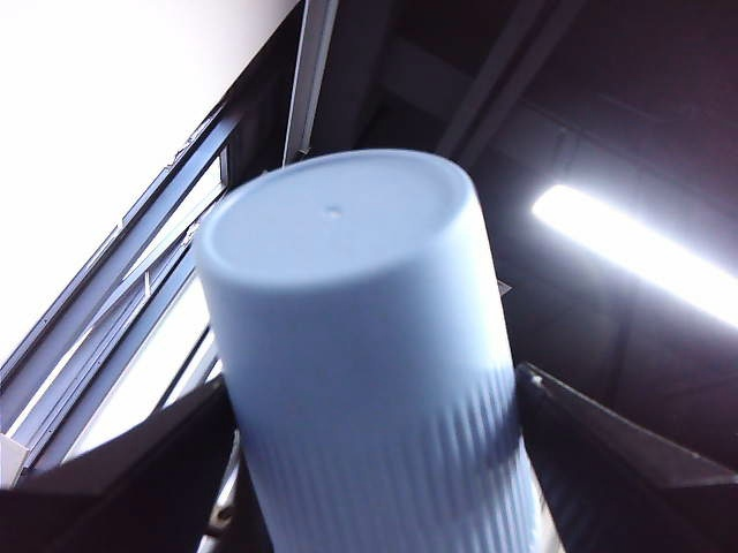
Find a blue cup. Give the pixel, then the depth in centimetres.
(359, 347), 8.9cm
